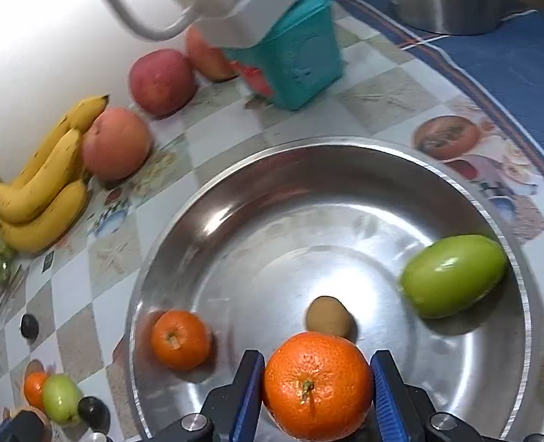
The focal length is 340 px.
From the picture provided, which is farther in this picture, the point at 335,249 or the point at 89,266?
the point at 89,266

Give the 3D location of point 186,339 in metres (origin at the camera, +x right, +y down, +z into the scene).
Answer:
(-0.050, 0.066, 0.177)

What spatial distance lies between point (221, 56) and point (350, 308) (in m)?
0.262

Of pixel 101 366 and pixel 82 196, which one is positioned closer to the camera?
pixel 101 366

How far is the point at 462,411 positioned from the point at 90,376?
0.271 m

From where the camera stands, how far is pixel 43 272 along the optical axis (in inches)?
12.29

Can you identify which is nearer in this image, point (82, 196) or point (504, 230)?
point (504, 230)

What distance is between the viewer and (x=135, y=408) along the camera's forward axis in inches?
6.45

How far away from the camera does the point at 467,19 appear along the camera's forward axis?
0.242m

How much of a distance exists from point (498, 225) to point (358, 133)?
12.6 centimetres

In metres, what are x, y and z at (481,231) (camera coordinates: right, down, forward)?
(0.104, 0.002, 0.144)

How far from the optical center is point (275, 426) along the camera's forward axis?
0.160m

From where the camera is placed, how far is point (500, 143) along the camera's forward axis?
0.609 ft

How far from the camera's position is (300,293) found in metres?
0.192

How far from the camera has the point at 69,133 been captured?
0.977ft

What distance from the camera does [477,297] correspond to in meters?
0.130

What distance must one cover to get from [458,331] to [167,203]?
23.2 cm

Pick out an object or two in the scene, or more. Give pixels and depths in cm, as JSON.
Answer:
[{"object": "long green fruit", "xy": [453, 275], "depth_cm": 13.2}, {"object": "steel bowl", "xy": [370, 180], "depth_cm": 19.3}, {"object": "teal box", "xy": [299, 55], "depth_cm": 22.8}, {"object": "little brown fruit", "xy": [328, 316], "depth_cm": 15.9}]
